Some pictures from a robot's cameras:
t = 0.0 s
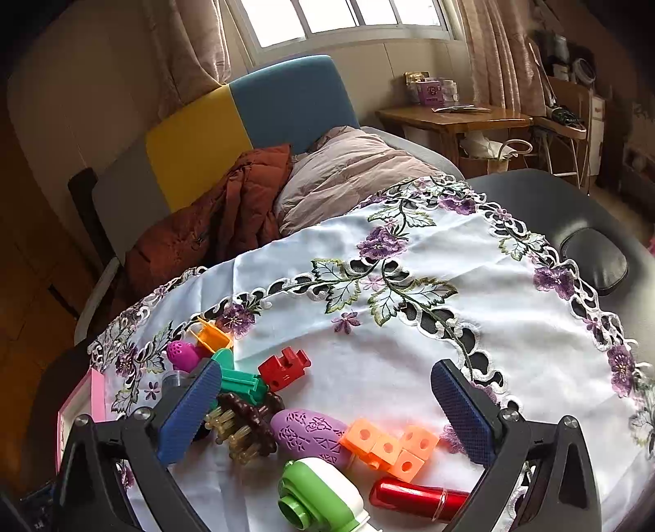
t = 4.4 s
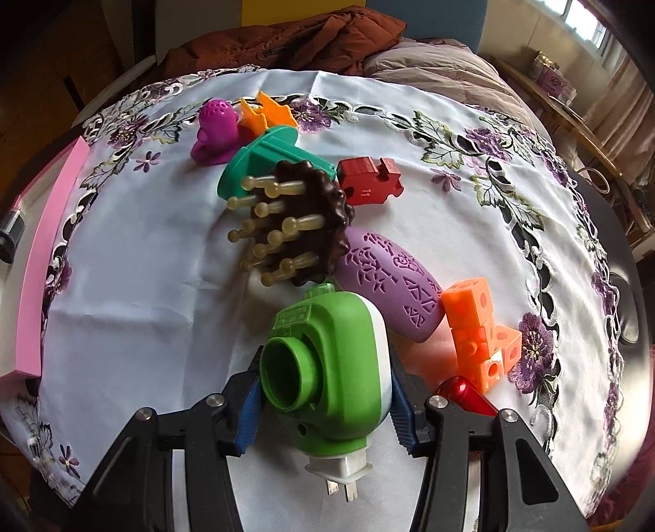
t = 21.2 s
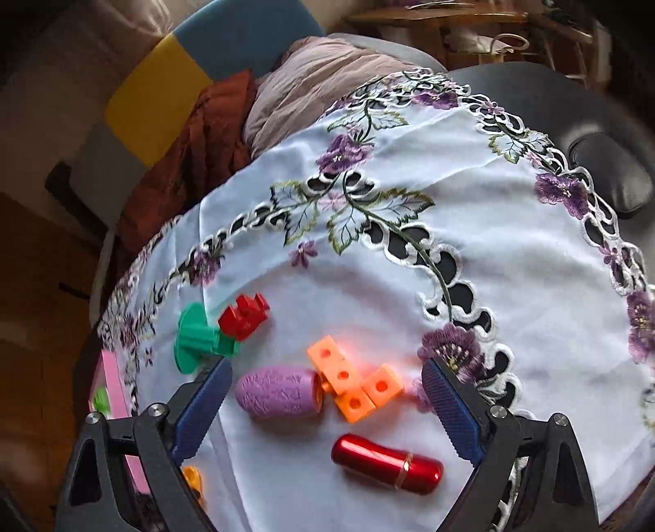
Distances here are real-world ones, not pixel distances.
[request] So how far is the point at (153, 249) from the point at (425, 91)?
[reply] 19.6 inches
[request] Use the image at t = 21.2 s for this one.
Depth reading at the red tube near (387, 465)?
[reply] 4.6 inches
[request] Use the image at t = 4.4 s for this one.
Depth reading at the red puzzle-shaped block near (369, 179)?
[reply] 5.6 inches
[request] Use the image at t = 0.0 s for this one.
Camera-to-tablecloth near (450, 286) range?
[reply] 9.6 inches
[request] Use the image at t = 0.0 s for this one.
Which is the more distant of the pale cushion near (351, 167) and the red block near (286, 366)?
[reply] the pale cushion
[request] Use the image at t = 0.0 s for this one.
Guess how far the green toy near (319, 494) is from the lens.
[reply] 4.4 inches
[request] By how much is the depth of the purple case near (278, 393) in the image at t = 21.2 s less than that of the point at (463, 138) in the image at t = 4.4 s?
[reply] 1.7 inches
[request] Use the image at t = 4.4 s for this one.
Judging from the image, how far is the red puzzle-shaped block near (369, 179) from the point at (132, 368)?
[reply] 7.3 inches
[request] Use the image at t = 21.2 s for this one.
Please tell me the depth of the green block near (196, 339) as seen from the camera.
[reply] 8.1 inches
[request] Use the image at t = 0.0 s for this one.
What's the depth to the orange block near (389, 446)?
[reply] 5.6 inches
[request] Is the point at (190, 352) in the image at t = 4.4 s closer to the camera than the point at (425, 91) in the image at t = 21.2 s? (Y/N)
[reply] Y
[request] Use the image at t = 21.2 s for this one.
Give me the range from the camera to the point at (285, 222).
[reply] 9.8 inches
